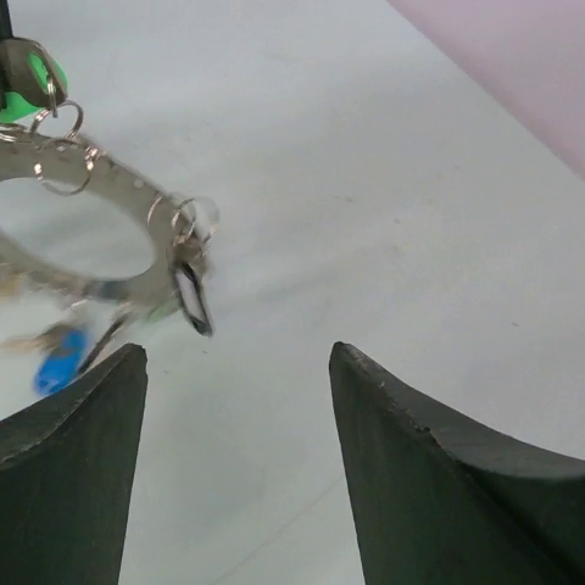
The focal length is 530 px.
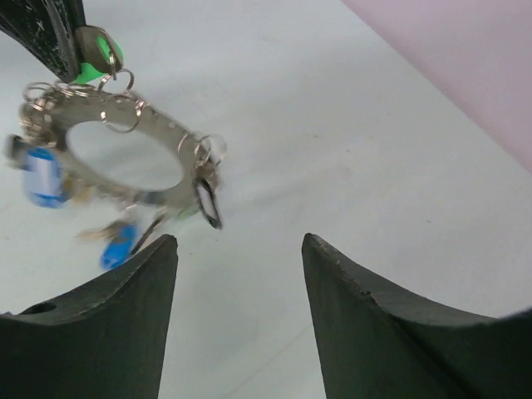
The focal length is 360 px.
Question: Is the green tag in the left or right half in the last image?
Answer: Left.

